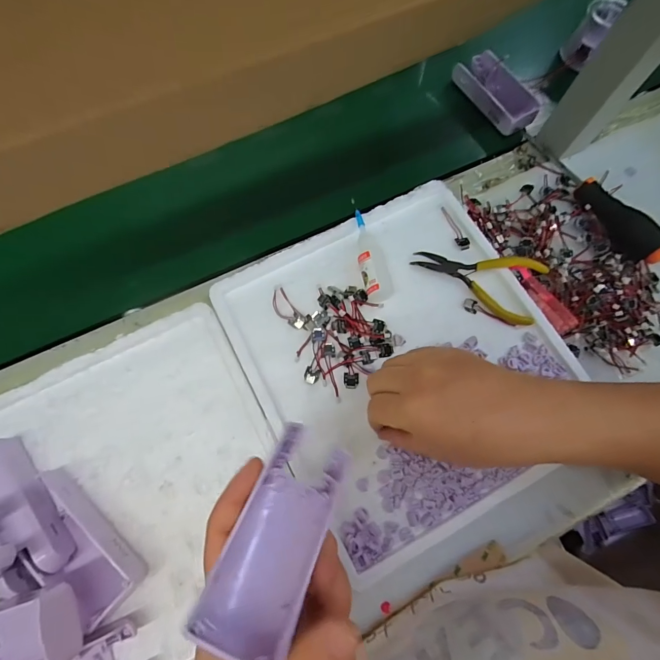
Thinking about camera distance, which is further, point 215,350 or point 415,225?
point 415,225

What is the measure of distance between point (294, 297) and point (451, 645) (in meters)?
0.265

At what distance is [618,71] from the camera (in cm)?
33.0

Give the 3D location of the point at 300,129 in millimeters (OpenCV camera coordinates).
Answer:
(-33, -221, 423)

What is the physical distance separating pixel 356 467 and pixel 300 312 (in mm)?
141

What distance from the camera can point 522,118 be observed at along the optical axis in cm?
42.8

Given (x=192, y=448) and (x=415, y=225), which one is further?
(x=415, y=225)

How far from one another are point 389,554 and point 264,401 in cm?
15.0

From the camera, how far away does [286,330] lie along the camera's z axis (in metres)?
0.342

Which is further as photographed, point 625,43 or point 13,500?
point 625,43

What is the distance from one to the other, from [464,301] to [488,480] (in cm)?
15.3

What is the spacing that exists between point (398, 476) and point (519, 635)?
0.121 m

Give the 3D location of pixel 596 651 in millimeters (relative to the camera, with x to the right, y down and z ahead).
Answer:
(132, 158, 190)

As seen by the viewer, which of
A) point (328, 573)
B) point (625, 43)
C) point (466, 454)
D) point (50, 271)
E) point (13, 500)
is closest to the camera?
point (328, 573)

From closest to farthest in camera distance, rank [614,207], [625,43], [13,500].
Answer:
[13,500] → [625,43] → [614,207]

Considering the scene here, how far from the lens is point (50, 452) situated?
0.312 meters

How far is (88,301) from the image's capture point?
1.411 ft

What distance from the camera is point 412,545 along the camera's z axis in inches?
11.45

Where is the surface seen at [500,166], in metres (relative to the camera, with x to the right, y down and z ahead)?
(0.185, -0.178, 0.418)

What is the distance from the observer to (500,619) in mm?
213

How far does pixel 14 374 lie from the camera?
0.349m

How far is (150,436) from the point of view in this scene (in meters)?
0.314

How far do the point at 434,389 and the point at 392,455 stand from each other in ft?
0.318
